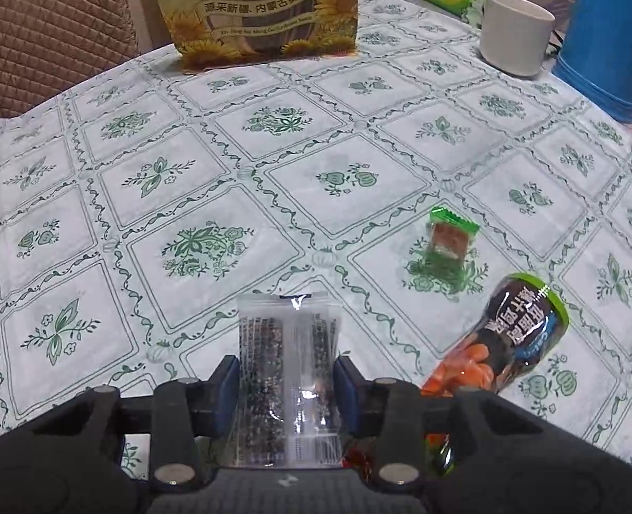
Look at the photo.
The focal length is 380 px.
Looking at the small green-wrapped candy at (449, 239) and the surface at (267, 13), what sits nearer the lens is the small green-wrapped candy at (449, 239).
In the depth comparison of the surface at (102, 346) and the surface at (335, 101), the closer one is the surface at (102, 346).
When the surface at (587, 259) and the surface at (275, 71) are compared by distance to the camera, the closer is the surface at (587, 259).
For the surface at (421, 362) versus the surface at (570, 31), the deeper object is the surface at (570, 31).
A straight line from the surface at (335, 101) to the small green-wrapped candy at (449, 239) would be 170 mm long.
